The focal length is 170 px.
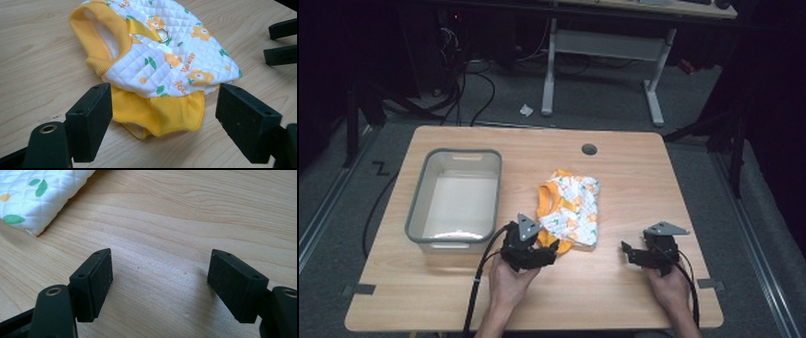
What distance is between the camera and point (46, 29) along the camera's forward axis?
0.23 m

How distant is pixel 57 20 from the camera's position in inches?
9.75

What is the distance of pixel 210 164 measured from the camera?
146 mm

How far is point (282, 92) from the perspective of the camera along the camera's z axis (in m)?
0.20

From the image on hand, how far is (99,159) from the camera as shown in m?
0.14

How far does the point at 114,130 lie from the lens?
15.6 centimetres

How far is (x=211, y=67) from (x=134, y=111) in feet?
0.31

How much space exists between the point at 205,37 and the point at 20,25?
0.25 meters

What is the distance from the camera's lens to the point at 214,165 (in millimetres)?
145

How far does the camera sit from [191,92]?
0.552 ft

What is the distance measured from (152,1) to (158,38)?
0.06 metres

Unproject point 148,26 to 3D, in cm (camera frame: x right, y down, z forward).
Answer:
(0.0, -8.0, 23.0)

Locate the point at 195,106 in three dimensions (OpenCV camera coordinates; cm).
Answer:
(4.6, 2.2, 16.4)

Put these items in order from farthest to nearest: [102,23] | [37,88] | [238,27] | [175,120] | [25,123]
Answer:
[238,27], [102,23], [37,88], [25,123], [175,120]

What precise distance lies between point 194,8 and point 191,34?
0.13 m

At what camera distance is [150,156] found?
0.14 m

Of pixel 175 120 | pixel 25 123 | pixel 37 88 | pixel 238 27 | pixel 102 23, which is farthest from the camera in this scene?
pixel 238 27

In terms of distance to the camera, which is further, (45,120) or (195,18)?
(195,18)

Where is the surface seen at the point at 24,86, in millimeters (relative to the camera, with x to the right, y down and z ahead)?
(-131, 3, 175)

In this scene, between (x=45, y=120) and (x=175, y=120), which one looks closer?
(x=175, y=120)

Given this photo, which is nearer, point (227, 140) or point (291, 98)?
point (227, 140)

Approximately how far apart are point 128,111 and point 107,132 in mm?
28

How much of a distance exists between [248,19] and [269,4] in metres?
0.09
